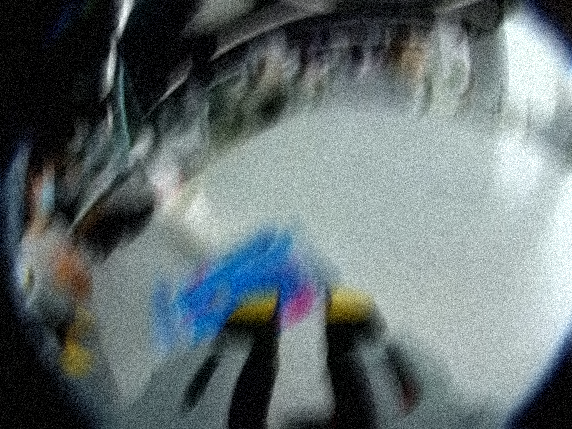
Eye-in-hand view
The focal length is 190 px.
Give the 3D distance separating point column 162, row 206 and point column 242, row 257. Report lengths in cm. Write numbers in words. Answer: fourteen centimetres
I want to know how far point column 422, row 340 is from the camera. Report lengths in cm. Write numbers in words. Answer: ten centimetres
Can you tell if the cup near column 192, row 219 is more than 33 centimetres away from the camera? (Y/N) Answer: N
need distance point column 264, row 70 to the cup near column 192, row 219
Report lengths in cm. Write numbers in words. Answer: three hundred thirty-four centimetres
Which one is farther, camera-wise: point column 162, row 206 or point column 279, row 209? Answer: point column 279, row 209
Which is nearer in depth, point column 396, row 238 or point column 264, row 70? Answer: point column 396, row 238
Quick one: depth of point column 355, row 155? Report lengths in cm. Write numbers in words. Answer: thirty-six centimetres
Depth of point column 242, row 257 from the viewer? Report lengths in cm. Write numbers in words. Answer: seventeen centimetres
